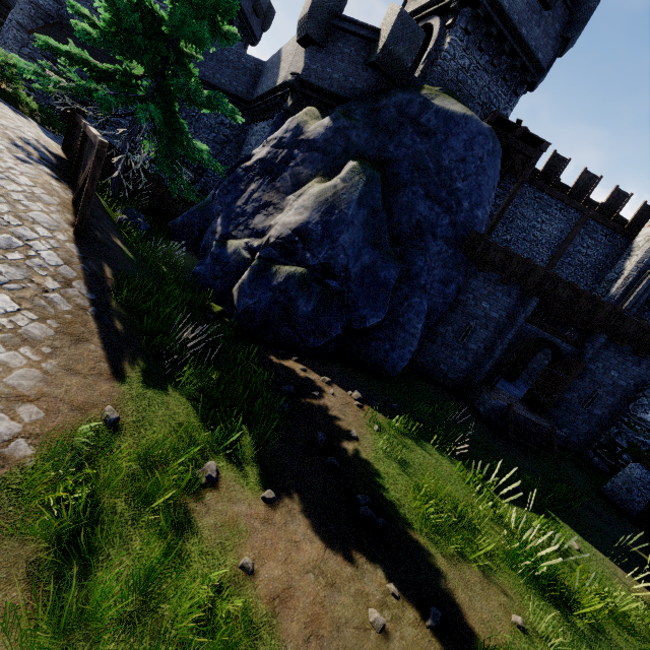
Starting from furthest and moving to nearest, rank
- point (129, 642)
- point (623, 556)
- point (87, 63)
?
point (87, 63), point (623, 556), point (129, 642)

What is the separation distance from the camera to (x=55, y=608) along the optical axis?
8.77 ft

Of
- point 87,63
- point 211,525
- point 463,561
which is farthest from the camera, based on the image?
point 87,63

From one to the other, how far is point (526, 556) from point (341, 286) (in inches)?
288

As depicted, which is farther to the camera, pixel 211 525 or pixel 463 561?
pixel 463 561

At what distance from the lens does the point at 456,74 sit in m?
14.1

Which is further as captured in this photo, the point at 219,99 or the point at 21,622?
the point at 219,99

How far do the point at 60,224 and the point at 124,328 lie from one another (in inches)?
108

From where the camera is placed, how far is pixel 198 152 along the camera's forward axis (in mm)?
10484

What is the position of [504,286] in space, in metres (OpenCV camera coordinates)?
(6.94, -1.47, 12.58)

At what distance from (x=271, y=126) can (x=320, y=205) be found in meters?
6.91

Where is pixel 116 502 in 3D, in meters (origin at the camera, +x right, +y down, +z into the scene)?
(-2.30, 1.95, 3.58)

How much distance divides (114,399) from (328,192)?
27.3ft

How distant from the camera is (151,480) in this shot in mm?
3764

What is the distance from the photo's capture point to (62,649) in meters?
2.50

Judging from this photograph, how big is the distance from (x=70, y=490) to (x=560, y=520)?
32.3 feet

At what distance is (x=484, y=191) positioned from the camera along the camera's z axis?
1247 cm

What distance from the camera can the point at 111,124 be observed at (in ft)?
71.3

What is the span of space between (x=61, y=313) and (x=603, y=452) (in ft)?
60.6

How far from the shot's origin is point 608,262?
18516 mm

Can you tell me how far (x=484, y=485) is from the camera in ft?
22.7

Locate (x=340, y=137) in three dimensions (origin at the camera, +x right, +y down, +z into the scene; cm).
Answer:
(56, -669, 1160)

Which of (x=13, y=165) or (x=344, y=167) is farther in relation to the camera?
(x=344, y=167)
